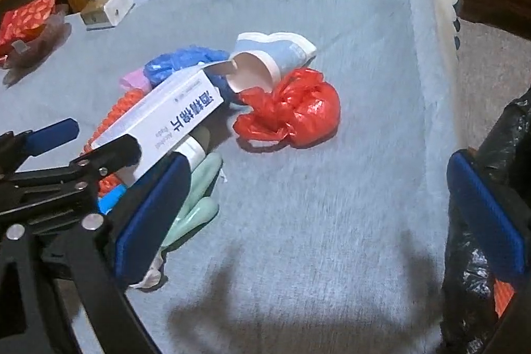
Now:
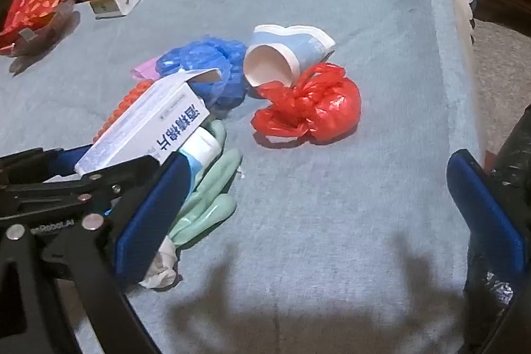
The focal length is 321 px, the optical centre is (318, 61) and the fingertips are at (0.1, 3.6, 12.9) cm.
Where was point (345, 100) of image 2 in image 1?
[323, 104]
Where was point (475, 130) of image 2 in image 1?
[452, 131]
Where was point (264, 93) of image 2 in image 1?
[246, 99]
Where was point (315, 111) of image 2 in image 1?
[294, 116]
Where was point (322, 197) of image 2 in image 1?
[301, 199]
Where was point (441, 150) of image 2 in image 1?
[417, 151]
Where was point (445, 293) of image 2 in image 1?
[422, 292]
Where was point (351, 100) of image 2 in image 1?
[329, 104]
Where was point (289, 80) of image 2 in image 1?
[269, 86]
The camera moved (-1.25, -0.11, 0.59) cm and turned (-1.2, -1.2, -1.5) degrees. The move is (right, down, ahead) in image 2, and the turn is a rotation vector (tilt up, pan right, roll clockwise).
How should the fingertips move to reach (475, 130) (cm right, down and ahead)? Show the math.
Match in image 1: (452, 131)
Lens distortion: too large to triangulate
Estimated depth ≈ 20.7 cm
Right of the camera ≈ 11.2 cm
Down from the camera ≈ 5.0 cm
From the fingertips = (right, down, depth) - fingertips = (11.2, 5.0, 20.7) - (0.1, 3.6, 12.9) = (11.1, 1.4, 7.8) cm
Is that point where the fingertips would close? no
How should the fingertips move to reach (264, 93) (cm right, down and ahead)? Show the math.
Match in image 1: (246, 99)
Lens distortion: too large to triangulate
Estimated depth ≈ 25.5 cm
Right of the camera = (x - centre x) · depth / focal length = (264 - 318) · 25.5 / 321 = -4.3 cm
Down from the camera = (y - centre y) · depth / focal length = (93 - 61) · 25.5 / 321 = 2.5 cm
From the fingertips = (right, down, depth) - fingertips = (-4.3, 2.5, 25.5) - (0.1, 3.6, 12.9) = (-4.4, -1.1, 12.6) cm
Is that point where the fingertips would close? no
